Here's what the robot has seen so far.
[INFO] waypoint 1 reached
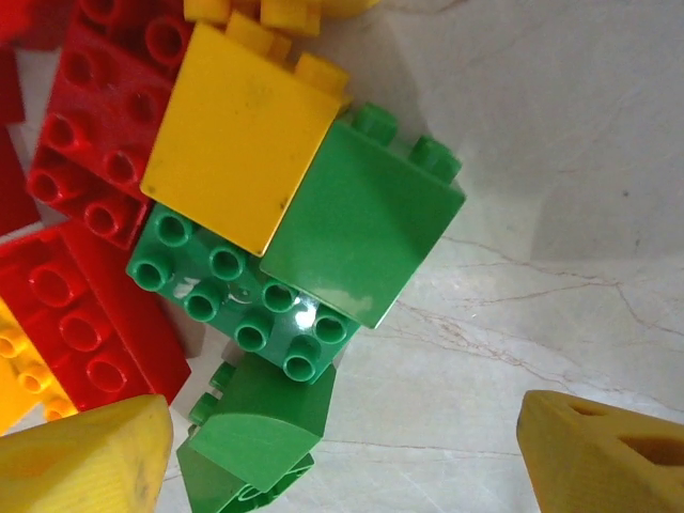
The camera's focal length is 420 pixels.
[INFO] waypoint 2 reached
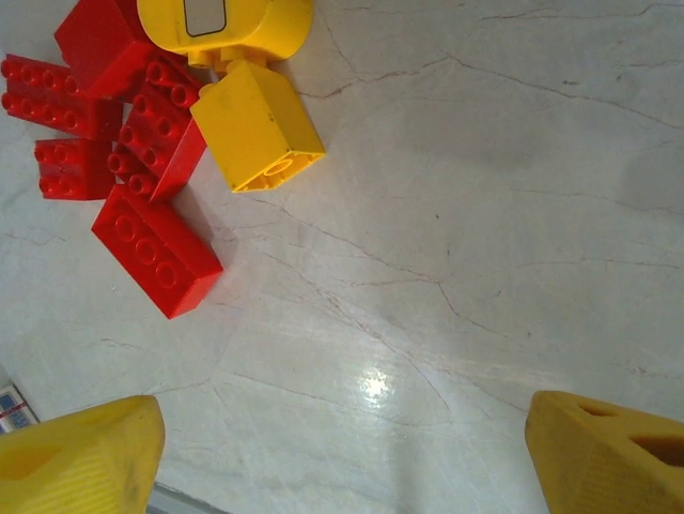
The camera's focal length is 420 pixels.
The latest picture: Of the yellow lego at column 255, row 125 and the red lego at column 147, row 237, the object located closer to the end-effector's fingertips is the yellow lego.
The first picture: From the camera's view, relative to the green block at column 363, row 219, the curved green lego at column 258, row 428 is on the left.
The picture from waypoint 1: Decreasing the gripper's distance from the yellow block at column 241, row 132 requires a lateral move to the left.
